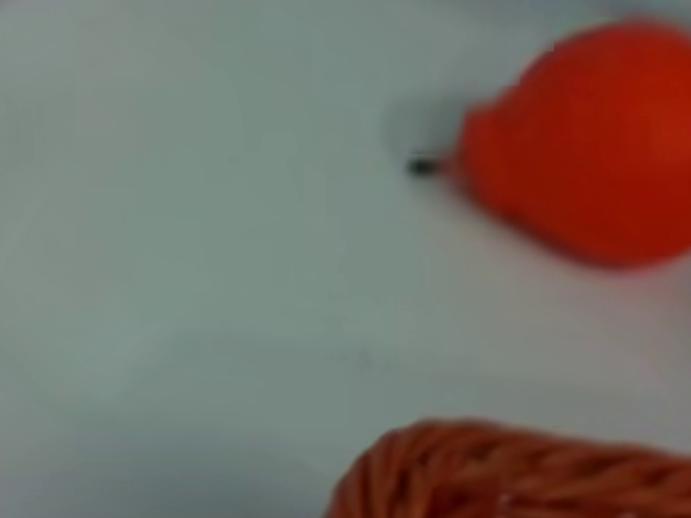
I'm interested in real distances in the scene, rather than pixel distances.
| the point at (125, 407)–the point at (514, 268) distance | 16.4 centimeters |
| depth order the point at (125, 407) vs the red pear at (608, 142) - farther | the red pear at (608, 142) |
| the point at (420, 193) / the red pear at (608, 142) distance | 7.2 centimeters |
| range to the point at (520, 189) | 46.5 centimeters |
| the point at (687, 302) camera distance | 48.3 centimeters |
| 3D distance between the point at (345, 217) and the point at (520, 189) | 6.2 centimeters |
